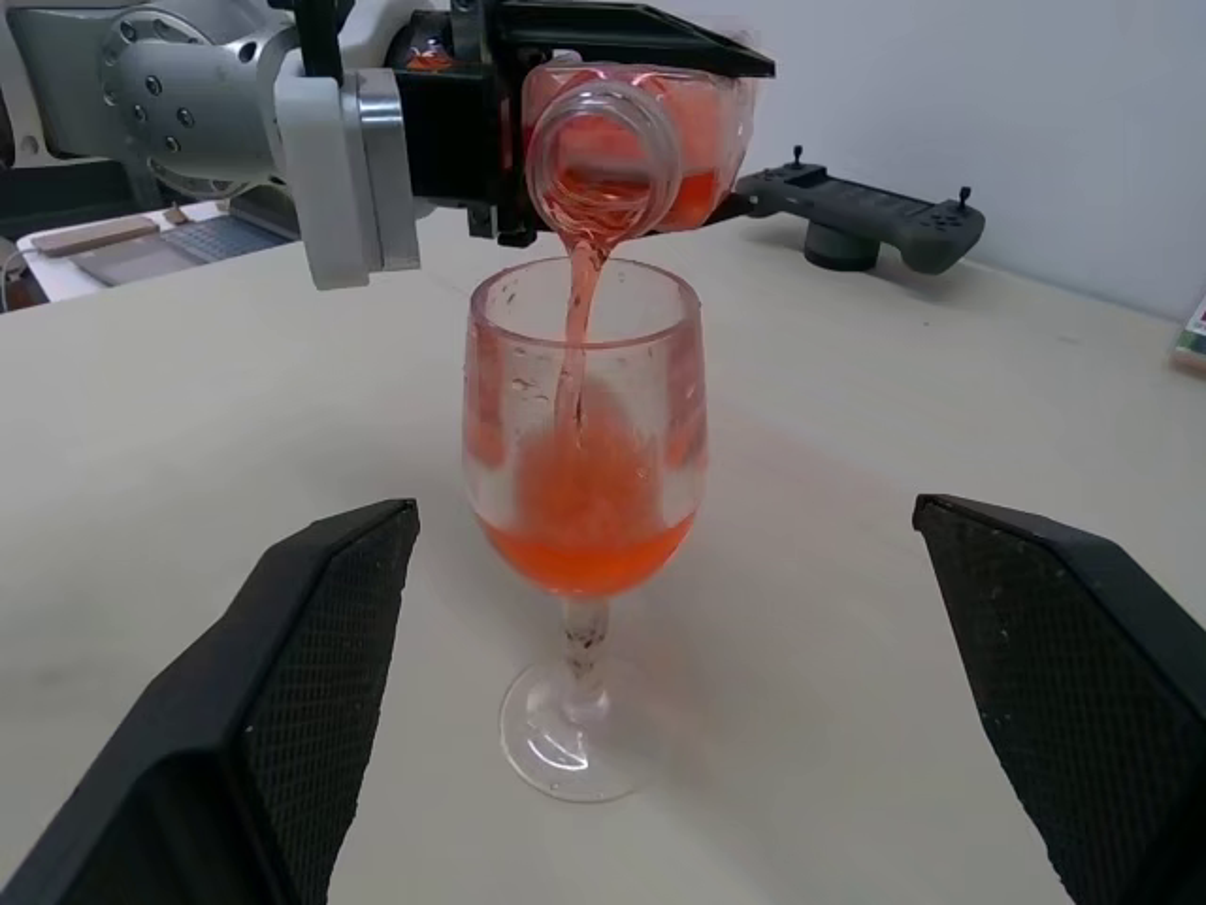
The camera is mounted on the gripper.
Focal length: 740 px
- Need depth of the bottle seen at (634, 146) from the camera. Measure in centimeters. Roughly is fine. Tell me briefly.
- Around 18 cm.
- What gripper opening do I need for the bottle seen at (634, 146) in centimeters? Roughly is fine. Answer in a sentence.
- I'd say 4 cm.
